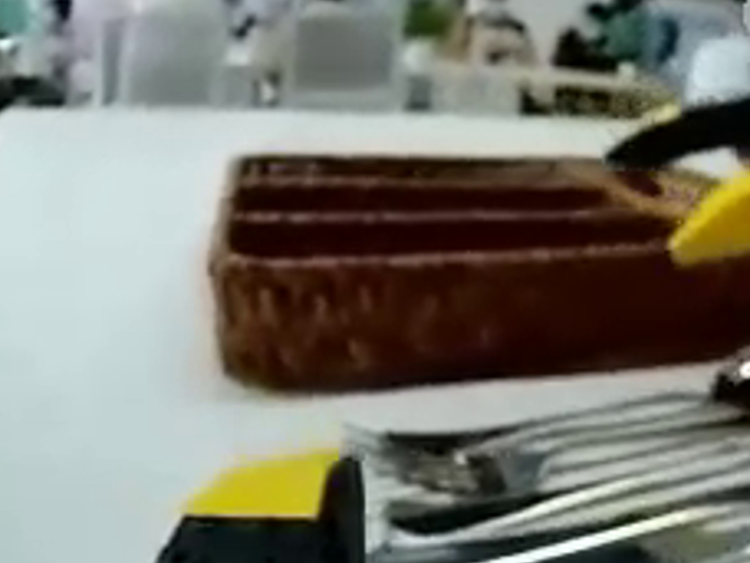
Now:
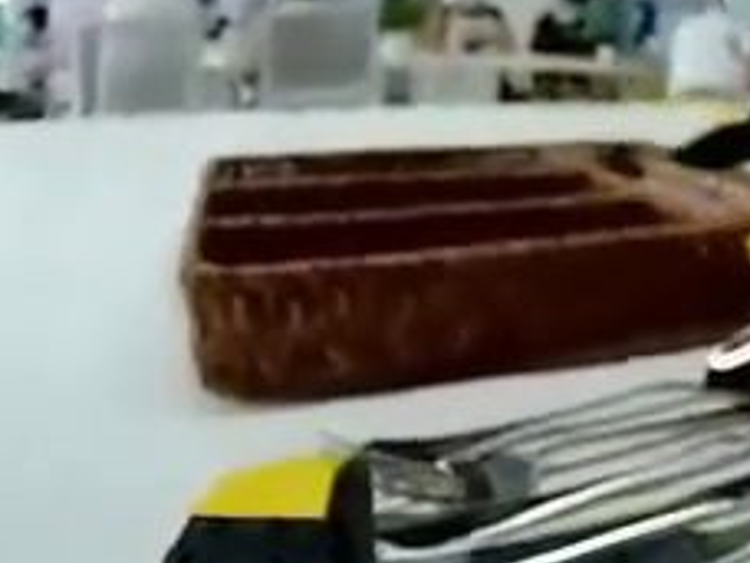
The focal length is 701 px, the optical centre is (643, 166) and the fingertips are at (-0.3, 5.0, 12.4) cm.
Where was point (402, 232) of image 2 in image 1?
[427, 234]
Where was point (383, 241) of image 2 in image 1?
[408, 243]
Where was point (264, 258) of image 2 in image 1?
[292, 253]
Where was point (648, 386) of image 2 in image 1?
[658, 395]
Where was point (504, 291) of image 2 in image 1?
[526, 296]
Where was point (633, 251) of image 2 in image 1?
[650, 265]
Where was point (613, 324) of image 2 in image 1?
[628, 333]
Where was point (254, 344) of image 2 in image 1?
[279, 335]
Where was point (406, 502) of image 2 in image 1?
[420, 491]
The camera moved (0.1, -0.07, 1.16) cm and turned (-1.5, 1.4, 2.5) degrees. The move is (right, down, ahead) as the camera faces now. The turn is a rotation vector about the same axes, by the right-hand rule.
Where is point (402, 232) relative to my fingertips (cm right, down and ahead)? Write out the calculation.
Same point in image 1: (427, 234)
Lens distortion: small
Corrected for the turn = (427, 234) rotated by (1.5, -1.4, -2.5) degrees = (411, 226)
Shift in x = 411 - 402 = 9 px, too small to triangulate
Depth ≈ 33.4 cm
Right of the camera ≈ -12.0 cm
Down from the camera ≈ 3.3 cm
Offset = (right, down, depth) - fingertips = (-12.0, 3.3, 33.4) - (-0.3, 5.0, 12.4) = (-11.7, -1.7, 21.0) cm
Is that point where the fingertips would close? no
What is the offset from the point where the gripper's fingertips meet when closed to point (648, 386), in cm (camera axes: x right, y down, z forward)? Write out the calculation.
Same point in image 1: (658, 395)
Lens distortion: too large to triangulate
Depth ≈ 27.0 cm
Right of the camera ≈ 0.2 cm
Down from the camera ≈ 8.8 cm
Offset = (right, down, depth) - fingertips = (0.2, 8.8, 27.0) - (-0.3, 5.0, 12.4) = (0.5, 3.8, 14.6) cm
Is that point where the fingertips would close? no
